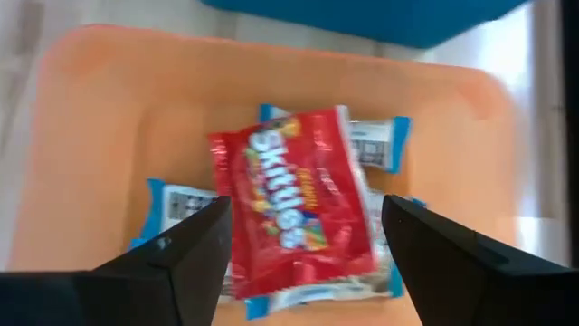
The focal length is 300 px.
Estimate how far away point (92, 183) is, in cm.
16.1
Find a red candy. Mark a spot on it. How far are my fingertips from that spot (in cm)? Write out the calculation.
Where the fingertips would meet: at (316, 211), depth ≈ 10.9 cm
Red candy: at (286, 167), depth ≈ 13.7 cm
Ahead = object depth - fingertip depth = 13.7 - 10.9 = 2.8 cm
Right of the fingertips ≈ -1.1 cm
Down from the fingertips ≈ -1.5 cm
Straight-line distance = √(ahead² + right² + down²) = √(2.8² + (-1.1)² + (-1.5)²) = 3.4 cm
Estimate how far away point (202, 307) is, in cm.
7.4
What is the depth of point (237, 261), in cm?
13.2
